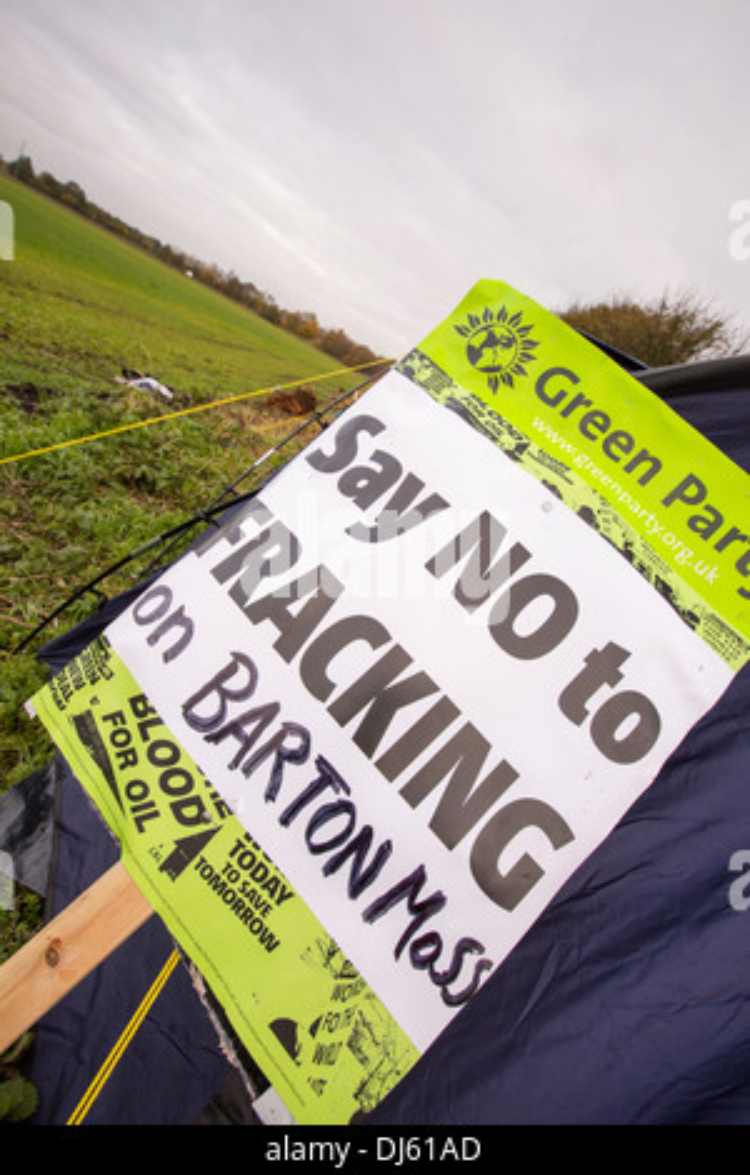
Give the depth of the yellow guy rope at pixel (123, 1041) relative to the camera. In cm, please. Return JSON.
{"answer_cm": 62.7}
